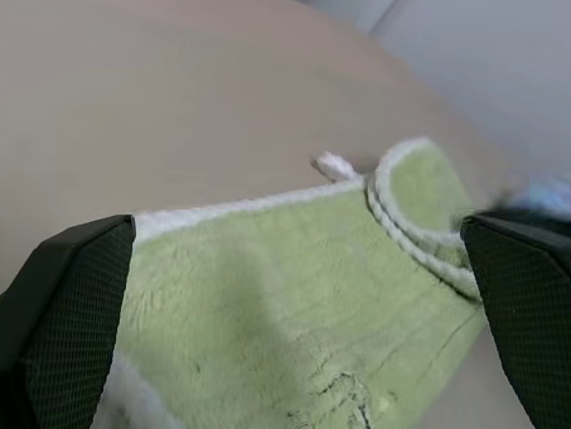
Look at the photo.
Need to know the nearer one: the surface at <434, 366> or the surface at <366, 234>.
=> the surface at <434, 366>
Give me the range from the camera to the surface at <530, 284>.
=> approximately 8.3 cm
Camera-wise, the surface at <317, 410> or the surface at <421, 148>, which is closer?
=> the surface at <317, 410>
